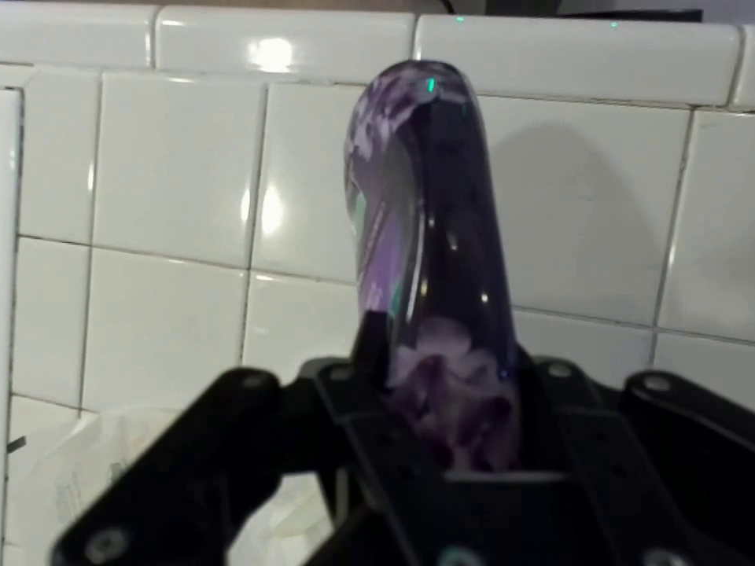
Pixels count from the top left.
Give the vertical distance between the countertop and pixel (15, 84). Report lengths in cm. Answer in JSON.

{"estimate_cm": 0.0}

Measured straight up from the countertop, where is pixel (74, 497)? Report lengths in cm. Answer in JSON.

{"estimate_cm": 1.6}

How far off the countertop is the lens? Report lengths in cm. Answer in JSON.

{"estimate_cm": 32.9}

